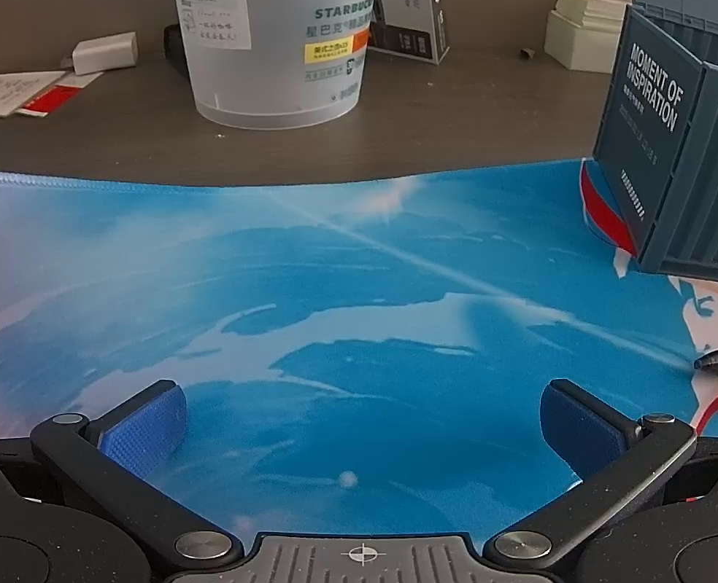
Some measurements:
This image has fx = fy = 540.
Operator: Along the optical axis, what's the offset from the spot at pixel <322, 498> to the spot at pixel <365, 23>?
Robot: Approximately 16.0 centimeters.
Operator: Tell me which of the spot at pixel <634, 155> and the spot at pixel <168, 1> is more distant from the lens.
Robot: The spot at pixel <168, 1> sits farther back.
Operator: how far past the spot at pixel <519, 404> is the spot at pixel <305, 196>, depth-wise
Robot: Close to 8.1 centimeters.
